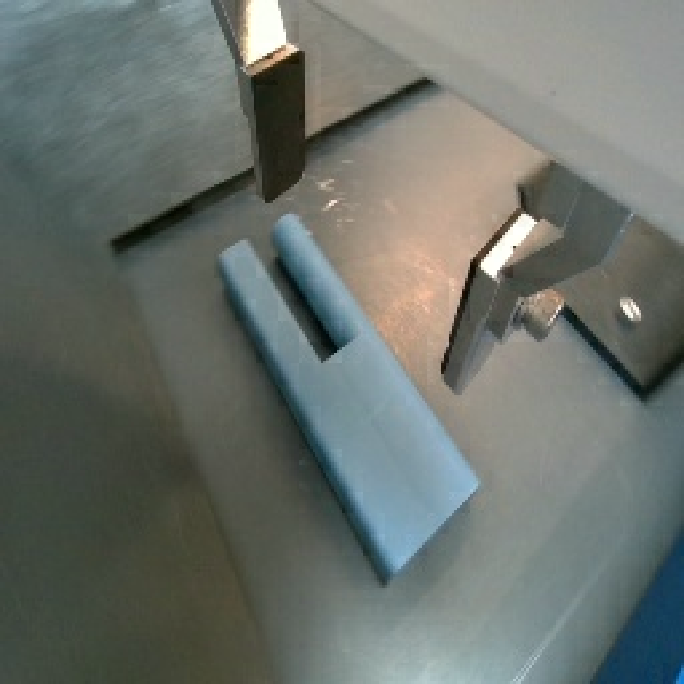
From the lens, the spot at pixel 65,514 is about 0.13 metres away.
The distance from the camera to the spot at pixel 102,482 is 0.15 metres.
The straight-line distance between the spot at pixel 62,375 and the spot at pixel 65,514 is 0.05 metres.
